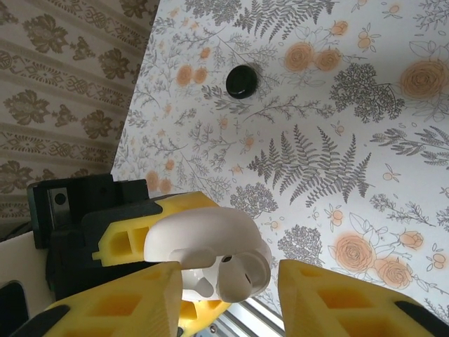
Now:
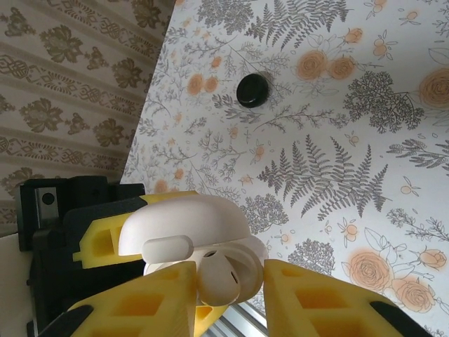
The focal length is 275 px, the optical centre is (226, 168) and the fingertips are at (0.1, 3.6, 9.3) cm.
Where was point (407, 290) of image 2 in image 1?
[388, 269]
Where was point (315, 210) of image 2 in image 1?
[303, 198]
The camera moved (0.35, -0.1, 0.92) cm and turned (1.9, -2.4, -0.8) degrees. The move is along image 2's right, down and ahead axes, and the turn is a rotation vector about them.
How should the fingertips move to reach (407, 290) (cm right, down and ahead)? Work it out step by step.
Match in image 1: (388, 269)
Lens distortion: small
Corrected for the turn = (388, 269) rotated by (-1.9, 2.4, 0.8) degrees = (405, 285)
Shift in y = 285 - 290 = -5 px, too small to triangulate
Depth ~ 25.7 cm
Right of the camera ~ 17.2 cm
Down from the camera ~ 11.6 cm
From the fingertips = (right, down, depth) - fingertips = (17.2, 11.6, 25.7) - (0.1, 3.6, 9.3) = (17.1, 8.0, 16.4) cm
Between the fingers? no
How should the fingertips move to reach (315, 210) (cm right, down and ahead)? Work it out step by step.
Match in image 1: (303, 198)
Lens distortion: small
Corrected for the turn = (303, 198) rotated by (-1.9, 2.4, 0.8) degrees = (315, 209)
Shift in y = 209 - 210 = -1 px, too small to triangulate
Depth ~ 32.4 cm
Right of the camera ~ 10.5 cm
Down from the camera ~ 5.1 cm
From the fingertips = (right, down, depth) - fingertips = (10.5, 5.1, 32.4) - (0.1, 3.6, 9.3) = (10.4, 1.5, 23.1) cm
Between the fingers? no
